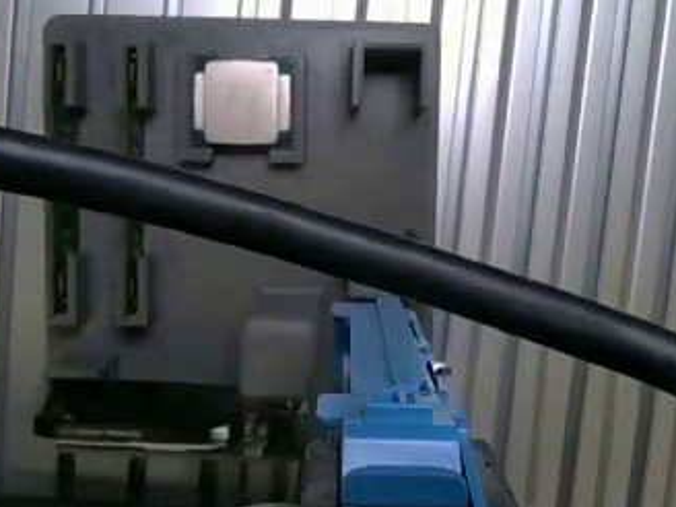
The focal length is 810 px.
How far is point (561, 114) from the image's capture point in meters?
0.434

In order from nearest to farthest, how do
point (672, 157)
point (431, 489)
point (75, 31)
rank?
1. point (431, 489)
2. point (75, 31)
3. point (672, 157)

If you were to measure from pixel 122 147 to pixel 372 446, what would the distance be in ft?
1.044

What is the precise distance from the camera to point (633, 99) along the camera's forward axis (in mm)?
435

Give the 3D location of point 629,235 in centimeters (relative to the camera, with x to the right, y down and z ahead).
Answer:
(15.9, -1.0, 44.2)

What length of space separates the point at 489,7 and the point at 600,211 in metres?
0.125

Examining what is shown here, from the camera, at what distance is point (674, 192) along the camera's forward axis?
0.443m

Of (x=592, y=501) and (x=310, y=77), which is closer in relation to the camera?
(x=310, y=77)

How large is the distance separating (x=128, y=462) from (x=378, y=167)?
0.691 feet

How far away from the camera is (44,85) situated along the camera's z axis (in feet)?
1.303

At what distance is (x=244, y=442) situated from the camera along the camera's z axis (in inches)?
14.36

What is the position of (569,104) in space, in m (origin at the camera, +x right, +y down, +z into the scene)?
(0.124, -0.080, 0.434)

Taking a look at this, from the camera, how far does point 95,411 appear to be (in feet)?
1.225

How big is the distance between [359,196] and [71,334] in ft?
0.548

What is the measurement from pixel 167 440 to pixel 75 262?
4.24 inches

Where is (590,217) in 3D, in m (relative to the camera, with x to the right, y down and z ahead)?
(0.136, -0.019, 0.439)

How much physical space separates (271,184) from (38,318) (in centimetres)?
14.6

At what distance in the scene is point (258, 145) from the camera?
1.373ft

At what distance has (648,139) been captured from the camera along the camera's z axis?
43.9cm

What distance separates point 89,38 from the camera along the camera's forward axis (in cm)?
41.3

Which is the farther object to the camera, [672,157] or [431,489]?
[672,157]

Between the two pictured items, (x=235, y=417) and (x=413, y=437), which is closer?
(x=413, y=437)

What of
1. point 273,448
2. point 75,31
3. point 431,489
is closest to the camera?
point 431,489
